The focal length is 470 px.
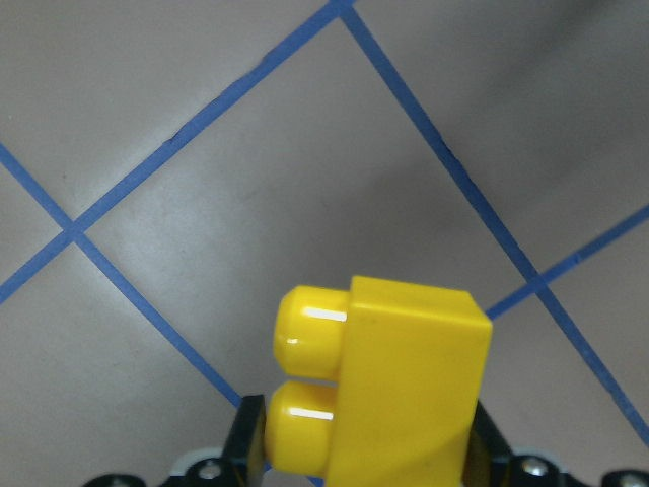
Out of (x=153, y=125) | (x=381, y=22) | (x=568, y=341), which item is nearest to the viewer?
(x=381, y=22)

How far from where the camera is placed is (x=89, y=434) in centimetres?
40.0

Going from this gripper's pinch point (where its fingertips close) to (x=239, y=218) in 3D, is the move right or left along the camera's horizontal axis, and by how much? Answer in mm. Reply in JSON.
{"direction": "left", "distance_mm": 78}

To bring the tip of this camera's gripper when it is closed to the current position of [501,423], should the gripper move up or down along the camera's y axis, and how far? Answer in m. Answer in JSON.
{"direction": "down", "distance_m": 0.091}

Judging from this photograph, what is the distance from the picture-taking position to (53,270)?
1.211ft

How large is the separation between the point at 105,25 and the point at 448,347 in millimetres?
330

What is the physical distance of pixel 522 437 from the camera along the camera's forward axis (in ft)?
1.29

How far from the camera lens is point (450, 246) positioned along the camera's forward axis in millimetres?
359

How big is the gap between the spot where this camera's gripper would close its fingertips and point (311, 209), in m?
0.21

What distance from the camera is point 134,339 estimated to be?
0.38 meters

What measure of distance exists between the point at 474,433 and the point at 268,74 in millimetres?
278

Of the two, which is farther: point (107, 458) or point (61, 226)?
point (107, 458)

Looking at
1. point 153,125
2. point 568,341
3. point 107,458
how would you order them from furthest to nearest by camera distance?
point 107,458 → point 568,341 → point 153,125

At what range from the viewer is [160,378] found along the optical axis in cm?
38.9

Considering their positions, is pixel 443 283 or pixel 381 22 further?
pixel 443 283

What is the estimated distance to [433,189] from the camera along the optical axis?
0.35 meters

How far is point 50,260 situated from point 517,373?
383 millimetres

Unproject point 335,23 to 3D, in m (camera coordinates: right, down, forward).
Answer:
(0.005, -0.152, 0.323)

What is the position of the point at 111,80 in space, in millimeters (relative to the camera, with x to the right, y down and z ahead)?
(-156, -119, 340)

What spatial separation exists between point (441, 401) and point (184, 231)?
27.1 cm

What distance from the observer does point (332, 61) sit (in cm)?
32.9

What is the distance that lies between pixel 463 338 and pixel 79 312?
34.2cm

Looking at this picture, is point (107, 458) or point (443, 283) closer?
point (443, 283)

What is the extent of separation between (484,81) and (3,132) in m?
0.35

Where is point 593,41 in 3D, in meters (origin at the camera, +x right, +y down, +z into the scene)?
(0.179, -0.138, 0.315)

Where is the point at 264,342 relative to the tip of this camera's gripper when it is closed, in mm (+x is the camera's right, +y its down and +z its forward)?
(-63, 20, 217)

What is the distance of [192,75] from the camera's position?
337 mm
